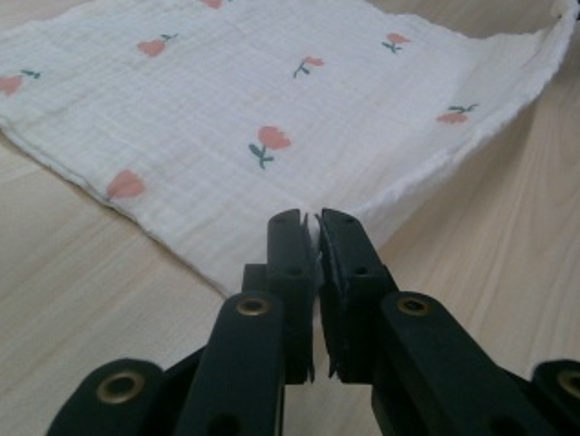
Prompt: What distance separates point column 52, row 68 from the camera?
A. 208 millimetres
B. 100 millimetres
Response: A

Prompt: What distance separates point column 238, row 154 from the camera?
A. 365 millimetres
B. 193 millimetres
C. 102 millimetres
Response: B

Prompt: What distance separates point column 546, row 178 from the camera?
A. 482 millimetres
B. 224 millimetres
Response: B

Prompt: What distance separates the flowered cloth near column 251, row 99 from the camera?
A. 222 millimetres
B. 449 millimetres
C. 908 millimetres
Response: A

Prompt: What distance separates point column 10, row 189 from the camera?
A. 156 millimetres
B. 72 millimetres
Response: A

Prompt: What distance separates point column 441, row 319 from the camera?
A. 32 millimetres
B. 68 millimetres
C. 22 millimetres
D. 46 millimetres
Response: B

